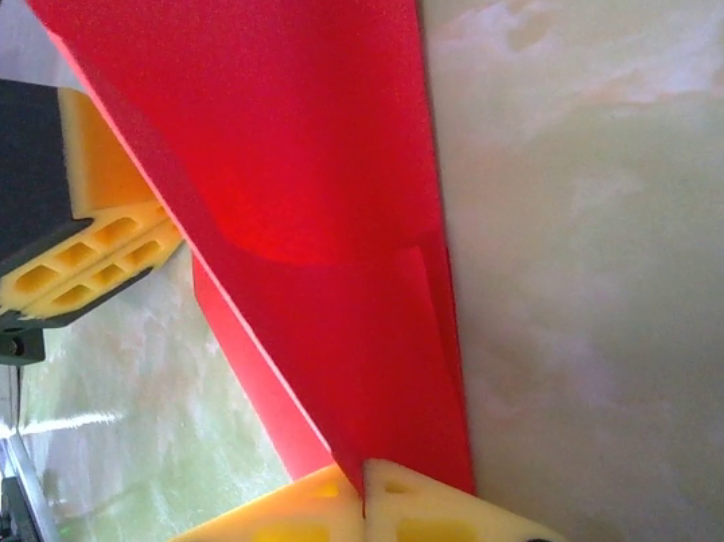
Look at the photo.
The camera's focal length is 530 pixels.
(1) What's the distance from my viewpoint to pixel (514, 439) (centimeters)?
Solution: 7.9 cm
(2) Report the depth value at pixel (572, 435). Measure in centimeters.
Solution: 7.2 cm
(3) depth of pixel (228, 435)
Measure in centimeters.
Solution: 14.7 cm
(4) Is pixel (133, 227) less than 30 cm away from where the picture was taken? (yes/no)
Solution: yes
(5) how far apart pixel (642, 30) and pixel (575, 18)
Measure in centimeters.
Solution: 1.0 cm
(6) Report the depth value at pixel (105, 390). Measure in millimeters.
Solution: 235 mm
